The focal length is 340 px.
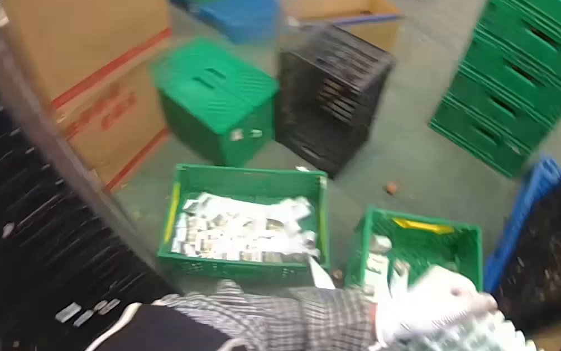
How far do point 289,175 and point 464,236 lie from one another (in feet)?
2.359

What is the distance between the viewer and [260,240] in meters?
1.366

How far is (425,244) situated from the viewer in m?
1.077

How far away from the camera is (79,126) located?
105.0 centimetres

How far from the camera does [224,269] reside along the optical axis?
125.0 cm

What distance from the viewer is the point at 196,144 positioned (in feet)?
4.993

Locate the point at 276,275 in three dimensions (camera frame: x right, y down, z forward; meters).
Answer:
(-0.015, 0.373, 1.238)

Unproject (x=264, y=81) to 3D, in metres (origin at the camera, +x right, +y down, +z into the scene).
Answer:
(-0.071, -0.425, 1.512)

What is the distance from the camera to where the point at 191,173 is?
4.551ft

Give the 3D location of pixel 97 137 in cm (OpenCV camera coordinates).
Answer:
(-69.6, -12.9, 116.3)

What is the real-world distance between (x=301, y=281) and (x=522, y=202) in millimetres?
1205

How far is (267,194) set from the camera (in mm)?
1440

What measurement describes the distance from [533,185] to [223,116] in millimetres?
1556

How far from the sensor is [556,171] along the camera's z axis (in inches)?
49.44

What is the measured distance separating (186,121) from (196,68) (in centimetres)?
27.6

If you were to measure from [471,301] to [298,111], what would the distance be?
50.21 inches

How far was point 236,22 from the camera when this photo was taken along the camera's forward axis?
198.3cm
